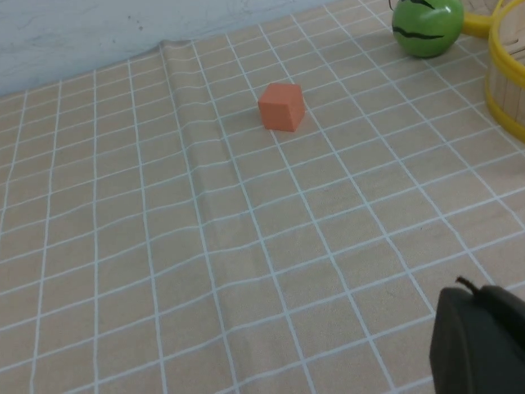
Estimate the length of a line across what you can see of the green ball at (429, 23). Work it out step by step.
Real size ≈ 7.3 cm
Edges: (392, 23), (462, 23)
Size in pixels = 462 - 392 = 70 px
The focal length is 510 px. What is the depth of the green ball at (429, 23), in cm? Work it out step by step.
Distance = focal length × real size / size in pixels = 510 × 7.3 / 70 = 53.2 cm
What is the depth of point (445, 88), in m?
0.529
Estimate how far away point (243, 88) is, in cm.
60.9
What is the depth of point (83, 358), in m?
0.380
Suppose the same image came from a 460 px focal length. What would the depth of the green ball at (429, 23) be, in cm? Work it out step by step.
Distance = focal length × real size / size in pixels = 460 × 7.3 / 70 = 48.0 cm
